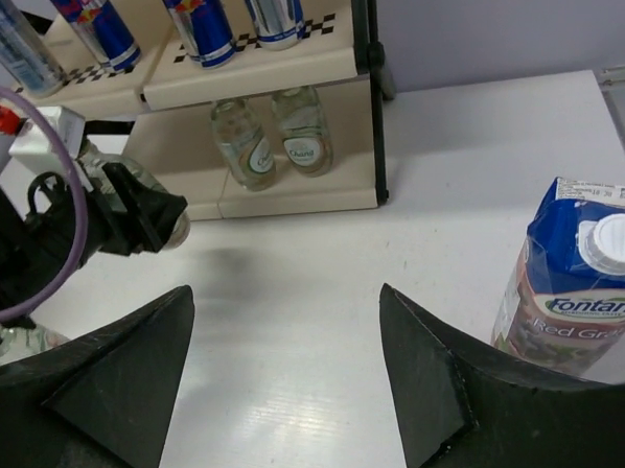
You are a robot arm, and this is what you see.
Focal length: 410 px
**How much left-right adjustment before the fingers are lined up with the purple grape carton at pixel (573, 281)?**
Right by 162 millimetres.

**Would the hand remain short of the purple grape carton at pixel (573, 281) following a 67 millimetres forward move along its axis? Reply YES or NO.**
NO.

